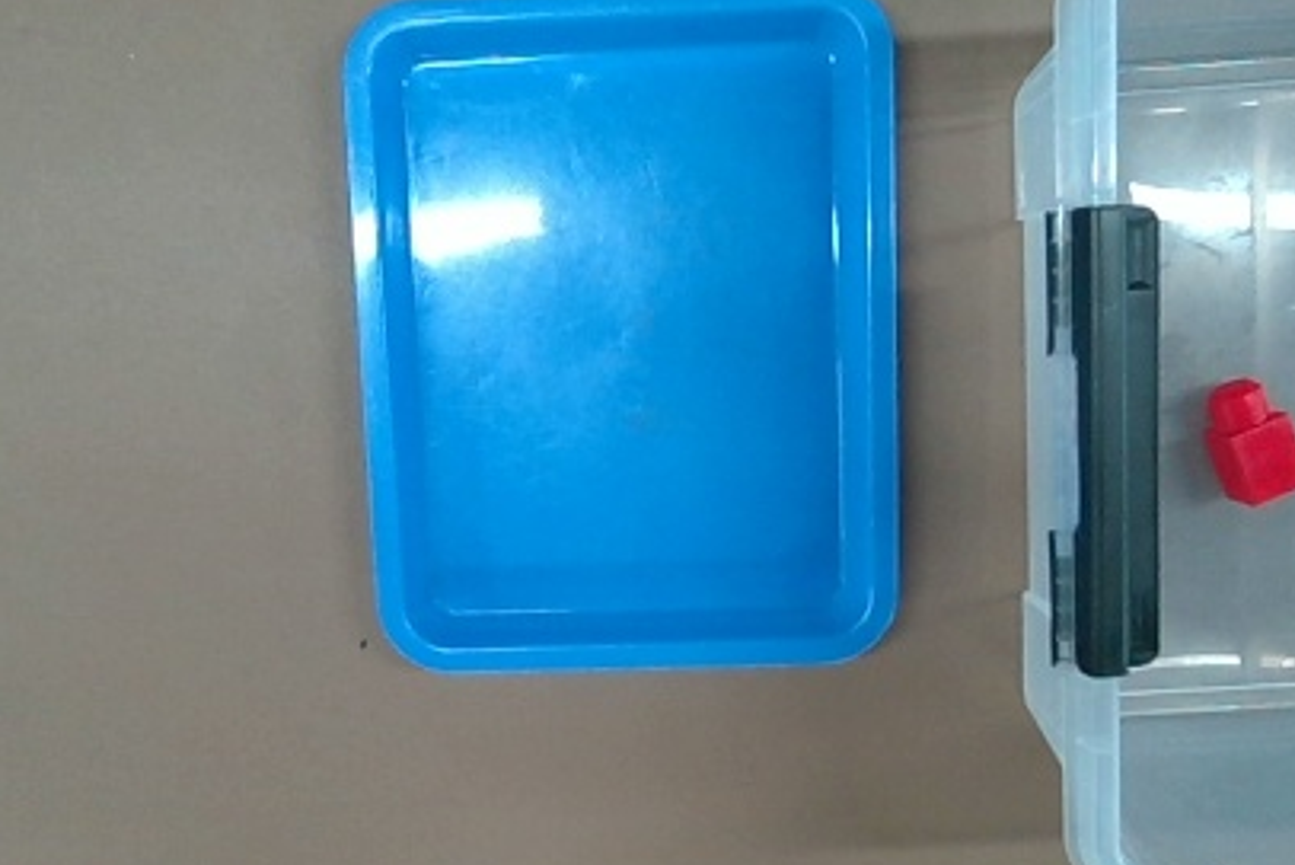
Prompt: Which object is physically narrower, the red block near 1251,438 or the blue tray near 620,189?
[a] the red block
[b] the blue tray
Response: [a]

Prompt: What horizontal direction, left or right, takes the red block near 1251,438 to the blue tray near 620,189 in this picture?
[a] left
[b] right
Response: [a]

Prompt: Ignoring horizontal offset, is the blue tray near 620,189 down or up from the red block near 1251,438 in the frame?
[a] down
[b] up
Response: [b]

